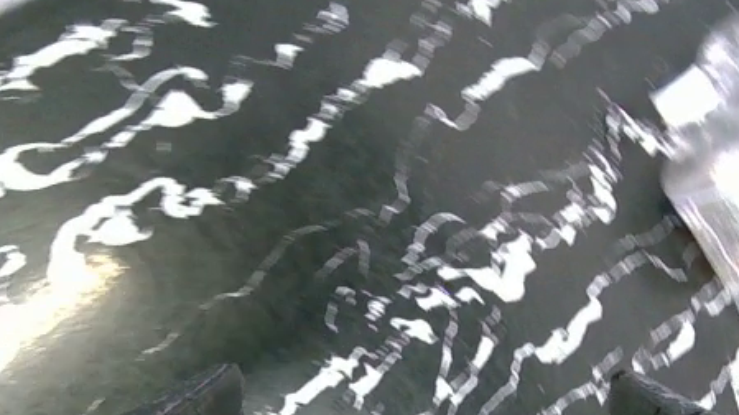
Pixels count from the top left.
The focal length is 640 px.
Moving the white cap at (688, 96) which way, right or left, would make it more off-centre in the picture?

Right.

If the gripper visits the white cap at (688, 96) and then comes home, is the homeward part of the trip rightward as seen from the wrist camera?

No.

